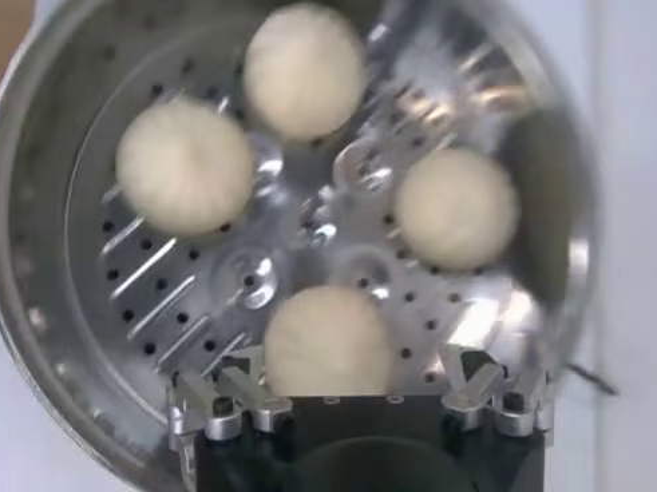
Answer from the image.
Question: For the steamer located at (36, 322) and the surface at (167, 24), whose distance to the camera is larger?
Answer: the surface at (167, 24)

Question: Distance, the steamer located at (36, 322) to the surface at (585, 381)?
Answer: 47.8 centimeters

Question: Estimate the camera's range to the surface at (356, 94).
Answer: 24.9 centimeters

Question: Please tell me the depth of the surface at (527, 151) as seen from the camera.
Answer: 26.0 centimeters

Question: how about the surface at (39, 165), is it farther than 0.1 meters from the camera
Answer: yes

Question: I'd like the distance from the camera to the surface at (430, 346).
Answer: 27.6 centimeters

